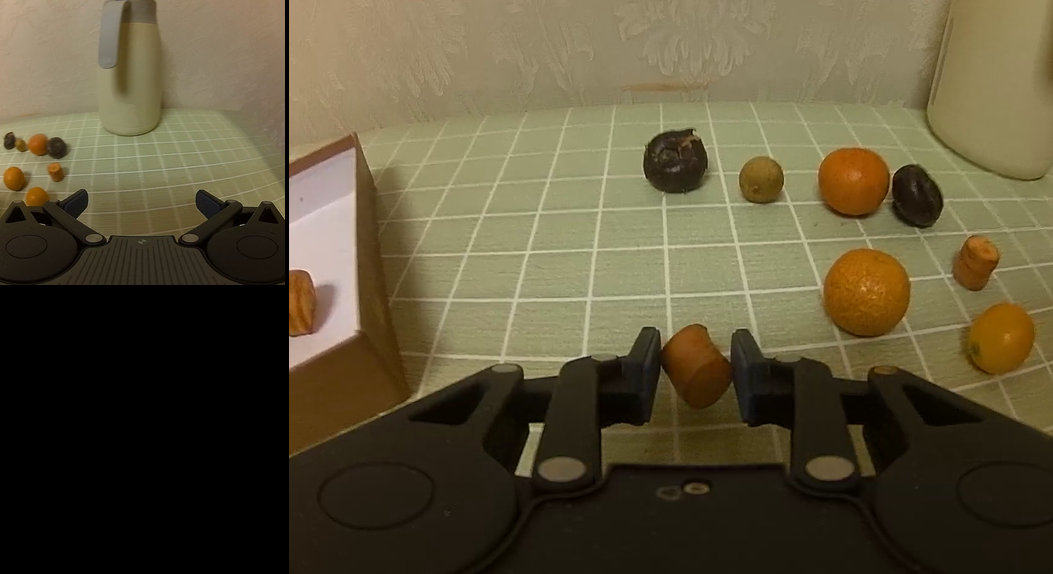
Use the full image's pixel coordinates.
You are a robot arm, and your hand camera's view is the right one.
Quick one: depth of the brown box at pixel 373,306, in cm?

16 centimeters

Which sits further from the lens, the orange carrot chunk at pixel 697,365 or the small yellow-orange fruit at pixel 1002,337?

The small yellow-orange fruit

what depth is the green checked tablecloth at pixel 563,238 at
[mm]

241 millimeters

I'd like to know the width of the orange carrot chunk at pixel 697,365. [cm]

2 centimeters

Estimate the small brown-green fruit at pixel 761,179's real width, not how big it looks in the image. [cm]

3 centimeters

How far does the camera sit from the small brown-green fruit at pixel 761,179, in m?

0.25 meters

